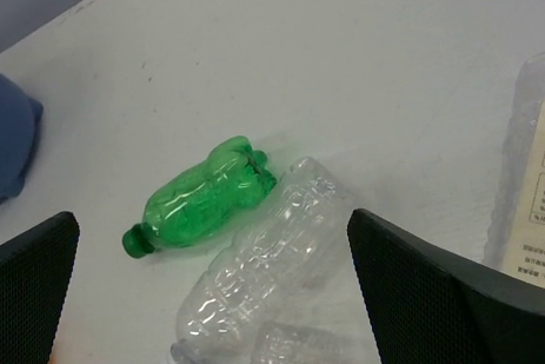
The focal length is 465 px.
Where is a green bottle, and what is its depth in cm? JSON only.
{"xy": [200, 199], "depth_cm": 39.4}
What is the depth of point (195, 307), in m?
0.351
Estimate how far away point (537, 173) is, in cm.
23.2
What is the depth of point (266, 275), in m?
0.341
